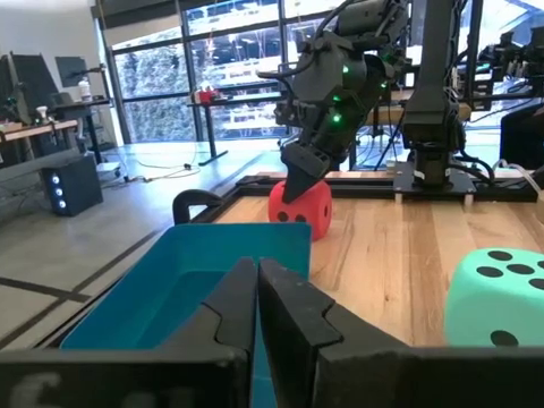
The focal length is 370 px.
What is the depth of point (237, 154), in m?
4.848
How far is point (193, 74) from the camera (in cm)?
484.9
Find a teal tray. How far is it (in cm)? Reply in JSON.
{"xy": [156, 296], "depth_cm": 43.3}
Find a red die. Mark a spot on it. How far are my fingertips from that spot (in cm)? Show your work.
Where the fingertips would meet: at (259, 271), depth ~ 11.0 cm
Red die: at (309, 209), depth ~ 53.6 cm
Forward = object depth - fingertip depth = 53.6 - 11.0 = 42.6 cm
Right of the fingertips ~ 11.3 cm
Down from the fingertips ~ -1.7 cm
Total distance = sqrt(forward**2 + right**2 + down**2) = sqrt(42.6**2 + 11.3**2 + (-1.7)**2) = 44.1 cm
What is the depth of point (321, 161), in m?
0.444
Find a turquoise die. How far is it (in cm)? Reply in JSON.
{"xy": [516, 295], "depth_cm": 25.9}
